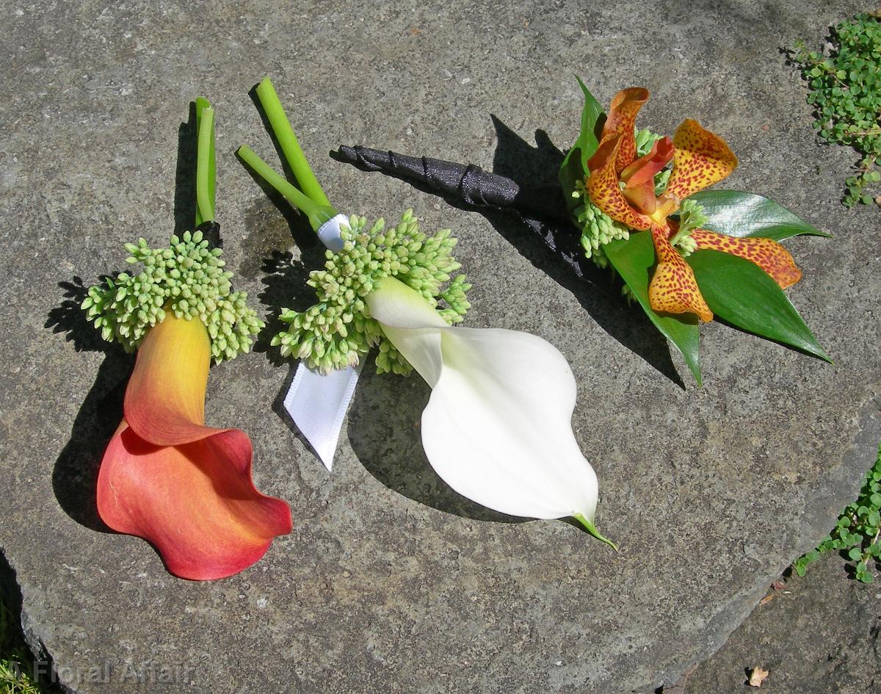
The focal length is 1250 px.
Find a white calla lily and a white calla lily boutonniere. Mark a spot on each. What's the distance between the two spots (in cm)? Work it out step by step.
White calla lily: pixel (493, 410), depth ≈ 30.6 cm
White calla lily boutonniere: pixel (461, 363), depth ≈ 30.6 cm
Offset in the image plane ≈ 1.4 cm
Depth offset = 30.6 − 30.6 = 0.0 cm
Distance = √(offset in the image plane² + depth offset²) = √(1.4² + 0.0²) = 1.4 cm
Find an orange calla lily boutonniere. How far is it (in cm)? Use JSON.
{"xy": [167, 402], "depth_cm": 30.2}
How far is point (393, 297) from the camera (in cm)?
31.0
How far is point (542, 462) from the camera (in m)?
0.301
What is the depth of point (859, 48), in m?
0.391
